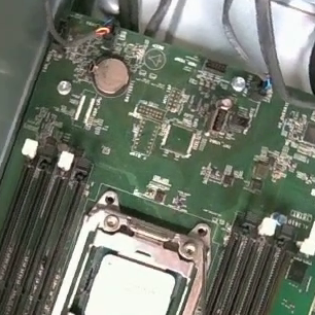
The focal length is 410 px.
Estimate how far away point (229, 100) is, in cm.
22.5
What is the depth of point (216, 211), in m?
0.23
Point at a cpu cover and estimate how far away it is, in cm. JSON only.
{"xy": [150, 231], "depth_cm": 22.9}
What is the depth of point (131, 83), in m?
0.24
